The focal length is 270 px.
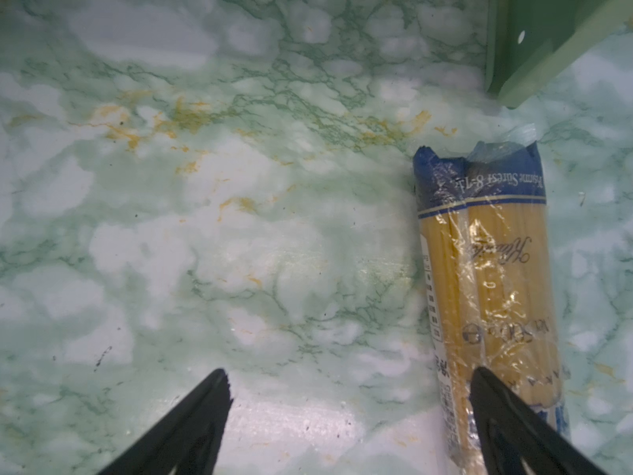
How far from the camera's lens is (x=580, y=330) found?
0.144m

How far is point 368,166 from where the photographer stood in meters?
0.157

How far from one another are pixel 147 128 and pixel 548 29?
0.719 ft

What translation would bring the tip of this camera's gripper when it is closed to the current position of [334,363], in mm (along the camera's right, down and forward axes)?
(1, 20, 59)

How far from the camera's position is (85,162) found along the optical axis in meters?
0.169

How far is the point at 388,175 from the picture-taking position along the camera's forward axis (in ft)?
0.510

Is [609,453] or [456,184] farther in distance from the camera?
[609,453]

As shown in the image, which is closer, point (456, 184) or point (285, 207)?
point (456, 184)

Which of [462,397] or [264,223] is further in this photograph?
[264,223]

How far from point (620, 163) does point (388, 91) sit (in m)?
0.154

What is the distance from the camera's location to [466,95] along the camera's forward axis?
0.505 feet

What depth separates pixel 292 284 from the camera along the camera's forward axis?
0.157 meters

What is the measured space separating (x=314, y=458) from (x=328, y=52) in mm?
223

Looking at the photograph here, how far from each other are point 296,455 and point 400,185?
15.6cm

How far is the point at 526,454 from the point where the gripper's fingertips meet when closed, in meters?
0.054

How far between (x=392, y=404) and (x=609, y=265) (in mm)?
155

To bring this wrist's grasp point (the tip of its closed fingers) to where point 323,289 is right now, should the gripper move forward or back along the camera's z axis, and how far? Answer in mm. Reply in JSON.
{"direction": "forward", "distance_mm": 61}

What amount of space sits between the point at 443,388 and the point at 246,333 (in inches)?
4.35

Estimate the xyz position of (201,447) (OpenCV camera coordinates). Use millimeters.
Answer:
(-33, 57, 84)

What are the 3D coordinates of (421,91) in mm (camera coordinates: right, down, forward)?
(66, -85, 156)

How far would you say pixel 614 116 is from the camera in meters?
0.146

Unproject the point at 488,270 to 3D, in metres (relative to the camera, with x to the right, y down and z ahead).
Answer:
(0.082, 0.015, 0.118)

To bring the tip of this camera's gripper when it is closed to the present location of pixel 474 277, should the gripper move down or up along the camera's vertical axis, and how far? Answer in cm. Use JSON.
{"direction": "up", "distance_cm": 3.0}

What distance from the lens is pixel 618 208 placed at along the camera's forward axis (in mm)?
144

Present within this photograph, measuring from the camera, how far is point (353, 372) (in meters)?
0.153
